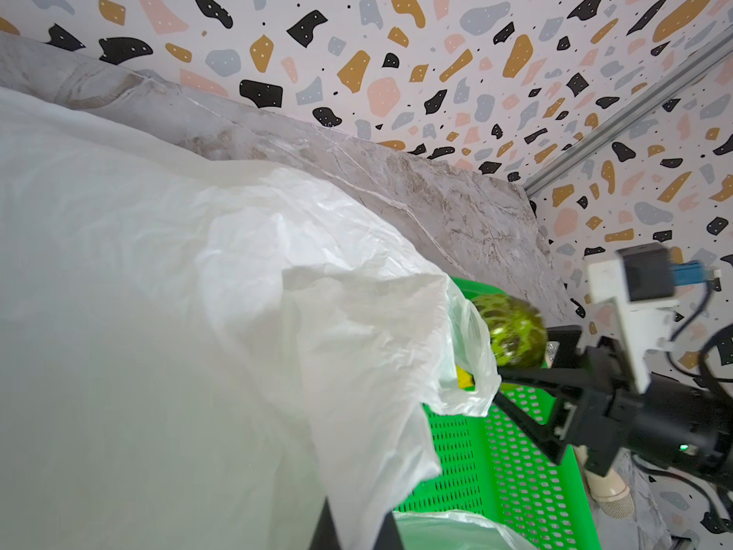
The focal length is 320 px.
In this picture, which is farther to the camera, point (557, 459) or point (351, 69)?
point (351, 69)

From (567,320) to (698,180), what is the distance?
0.32m

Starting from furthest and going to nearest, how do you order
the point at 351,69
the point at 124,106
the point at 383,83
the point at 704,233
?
1. the point at 704,233
2. the point at 383,83
3. the point at 351,69
4. the point at 124,106

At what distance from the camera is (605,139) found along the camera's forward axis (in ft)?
2.31

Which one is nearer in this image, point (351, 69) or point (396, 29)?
point (396, 29)

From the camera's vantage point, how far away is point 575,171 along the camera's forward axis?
2.506 feet

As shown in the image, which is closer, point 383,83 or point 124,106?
point 124,106

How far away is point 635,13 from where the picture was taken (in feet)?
1.62

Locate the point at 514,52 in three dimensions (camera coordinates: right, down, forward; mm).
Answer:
(216, -305, 498)

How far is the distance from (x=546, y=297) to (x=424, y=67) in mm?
454

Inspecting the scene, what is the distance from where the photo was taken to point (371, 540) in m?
0.06

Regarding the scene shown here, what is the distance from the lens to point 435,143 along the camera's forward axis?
621 mm

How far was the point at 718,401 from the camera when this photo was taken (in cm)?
22.0

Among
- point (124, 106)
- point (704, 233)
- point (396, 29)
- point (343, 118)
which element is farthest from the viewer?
point (704, 233)

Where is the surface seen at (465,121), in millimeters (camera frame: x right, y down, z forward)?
(175, -252, 593)

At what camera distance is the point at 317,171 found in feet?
1.47

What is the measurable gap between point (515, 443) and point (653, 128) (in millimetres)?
665

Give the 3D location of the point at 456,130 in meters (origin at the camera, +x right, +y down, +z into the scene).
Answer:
(0.164, -0.244, 0.607)

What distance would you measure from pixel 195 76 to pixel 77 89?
0.414 feet

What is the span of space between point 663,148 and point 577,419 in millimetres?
678

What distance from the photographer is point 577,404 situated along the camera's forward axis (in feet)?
0.73

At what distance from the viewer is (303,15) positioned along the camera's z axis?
0.38 metres

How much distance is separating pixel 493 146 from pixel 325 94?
14.64 inches
